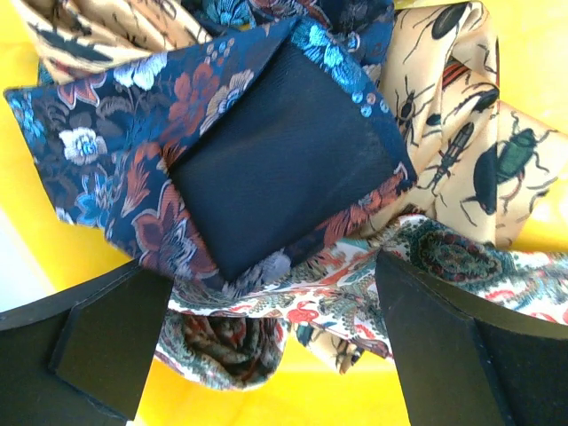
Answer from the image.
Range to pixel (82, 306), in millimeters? 86 millimeters
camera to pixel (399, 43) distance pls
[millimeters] 104 millimeters
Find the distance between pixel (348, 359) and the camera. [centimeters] 18.4 centimeters
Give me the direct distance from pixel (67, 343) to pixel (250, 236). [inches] 2.1 inches
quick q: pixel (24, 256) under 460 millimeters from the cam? yes
